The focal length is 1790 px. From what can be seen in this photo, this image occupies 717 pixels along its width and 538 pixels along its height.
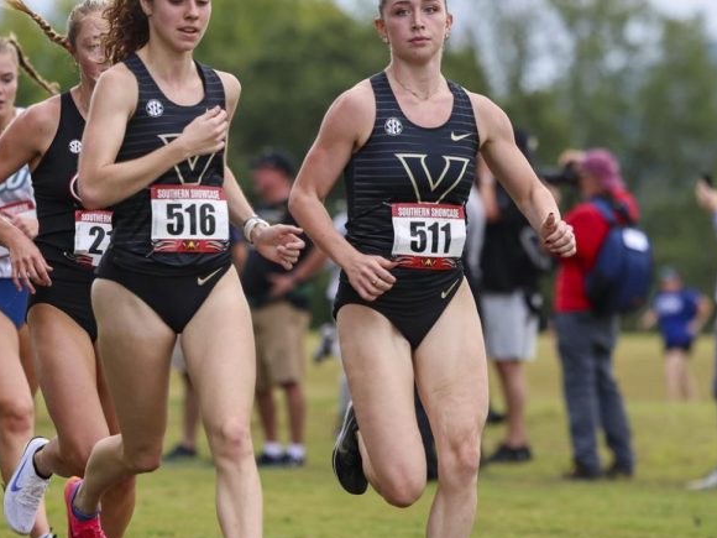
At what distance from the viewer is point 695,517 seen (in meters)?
12.3

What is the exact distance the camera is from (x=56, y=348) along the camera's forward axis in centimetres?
797

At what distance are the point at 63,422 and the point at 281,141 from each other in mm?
66141

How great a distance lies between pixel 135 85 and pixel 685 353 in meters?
21.2

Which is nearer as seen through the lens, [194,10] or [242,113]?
[194,10]

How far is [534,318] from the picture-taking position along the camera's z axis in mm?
16570

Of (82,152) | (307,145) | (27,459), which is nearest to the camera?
(82,152)

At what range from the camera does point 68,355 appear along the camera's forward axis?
314 inches

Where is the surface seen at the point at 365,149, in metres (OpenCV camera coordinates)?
(0.03, -0.48, 7.10)

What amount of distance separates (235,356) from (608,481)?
9.22m

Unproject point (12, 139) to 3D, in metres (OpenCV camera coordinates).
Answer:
(-1.58, -0.59, 8.17)

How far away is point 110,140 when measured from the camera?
6749 millimetres

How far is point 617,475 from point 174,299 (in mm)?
9732

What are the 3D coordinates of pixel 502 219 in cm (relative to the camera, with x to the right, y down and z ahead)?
(129, -44, 1612)

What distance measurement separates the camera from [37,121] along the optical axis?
8163mm

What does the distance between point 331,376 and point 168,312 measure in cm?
2253

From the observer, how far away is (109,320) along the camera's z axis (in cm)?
683

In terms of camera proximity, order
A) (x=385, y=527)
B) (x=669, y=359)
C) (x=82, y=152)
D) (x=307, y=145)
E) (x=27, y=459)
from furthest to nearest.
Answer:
1. (x=307, y=145)
2. (x=669, y=359)
3. (x=385, y=527)
4. (x=27, y=459)
5. (x=82, y=152)

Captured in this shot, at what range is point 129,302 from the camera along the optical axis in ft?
22.3

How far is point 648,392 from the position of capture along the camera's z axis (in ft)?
102

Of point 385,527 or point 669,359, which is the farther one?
point 669,359

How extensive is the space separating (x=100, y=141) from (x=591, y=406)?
9502mm
